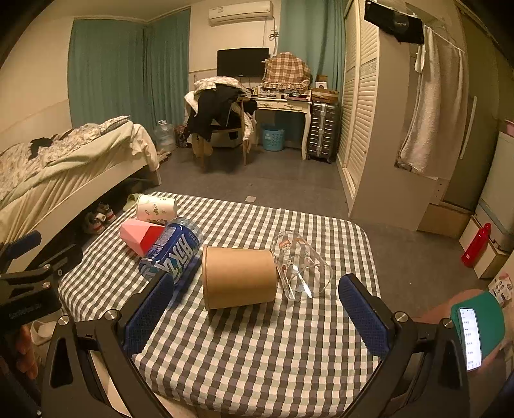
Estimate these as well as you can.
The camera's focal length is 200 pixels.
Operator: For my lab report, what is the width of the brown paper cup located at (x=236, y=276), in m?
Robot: 0.088
